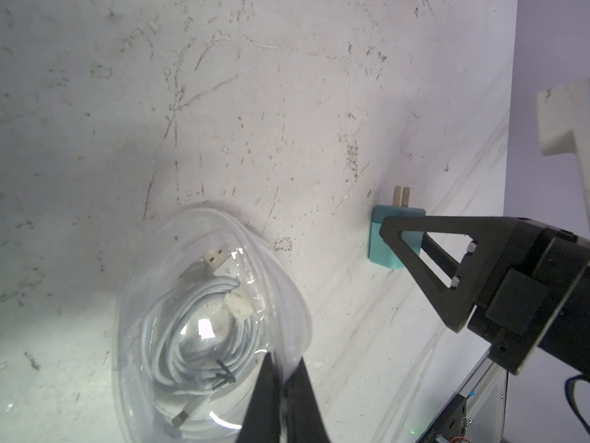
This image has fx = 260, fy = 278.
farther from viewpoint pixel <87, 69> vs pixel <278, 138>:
pixel <278, 138>
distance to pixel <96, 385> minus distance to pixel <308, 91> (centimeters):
-5.4
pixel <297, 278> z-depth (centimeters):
17.9
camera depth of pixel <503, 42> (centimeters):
34.9
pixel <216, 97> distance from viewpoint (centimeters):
13.3
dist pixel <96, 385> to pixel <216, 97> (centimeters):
14.1
